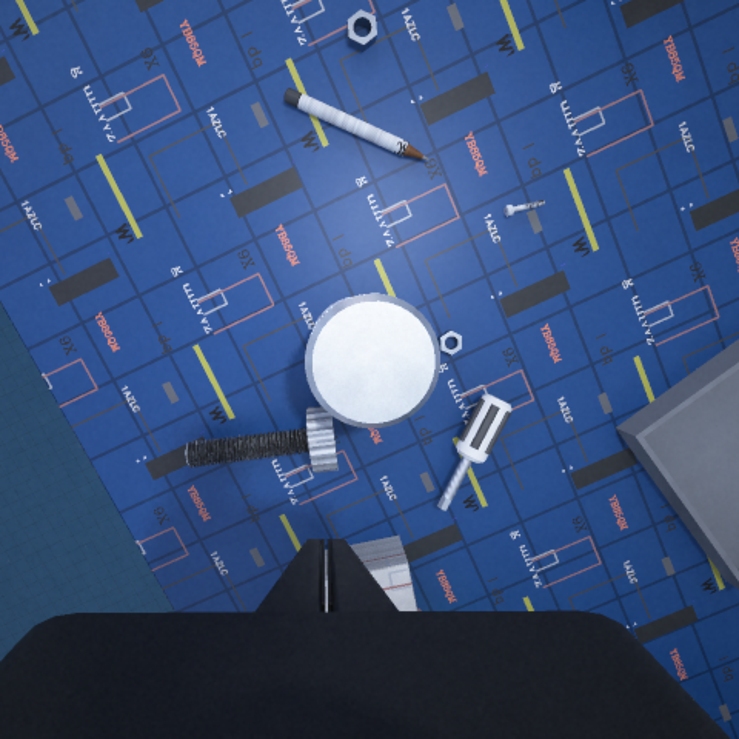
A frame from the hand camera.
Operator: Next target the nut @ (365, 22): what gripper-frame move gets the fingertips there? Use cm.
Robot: The nut @ (365, 22) is 2.9 cm right, 27.0 cm up and 20.9 cm forward.
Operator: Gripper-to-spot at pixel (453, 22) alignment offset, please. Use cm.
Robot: Slide 9.1 cm right and 27.3 cm up.
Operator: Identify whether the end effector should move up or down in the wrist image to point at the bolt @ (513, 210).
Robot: Direction: up.
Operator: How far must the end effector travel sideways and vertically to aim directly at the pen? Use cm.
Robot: 1.9 cm right and 20.3 cm up.
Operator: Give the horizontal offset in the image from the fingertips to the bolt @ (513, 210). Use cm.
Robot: Close to 13.7 cm right.
